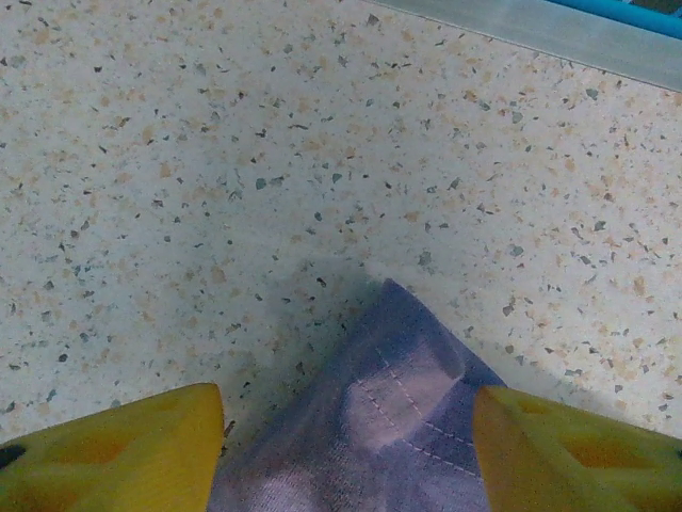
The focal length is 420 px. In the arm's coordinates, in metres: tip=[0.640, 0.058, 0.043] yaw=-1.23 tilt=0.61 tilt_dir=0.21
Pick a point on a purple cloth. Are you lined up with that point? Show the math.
Purple cloth: pixel (375, 437)
Spot straight below the gripper: (345, 403)
Offset right in the picture: about 0.007 m
Offset up in the picture: about -0.009 m
Picture right, in the arm's axes = (cos(yaw), sin(yaw)) = (cos(-1.23), sin(-1.23)) = (0.334, -0.942)
Picture up, in the arm's axes = (-sin(yaw), cos(yaw)) = (0.942, 0.334)
Move = offset right * picture right + offset up * picture up = 0.007 * (0.334, -0.942) + (-0.009) * (0.942, 0.334) = (-0.006, -0.010) m
Target = tip + move = (0.640, 0.058) + (-0.006, -0.010) = (0.634, 0.048) m
Length of the move = sqrt((-0.006)^2 + (-0.010)^2) = 0.012 m
Lined up (within 0.02 m)? 0.012 < 0.02, so yes
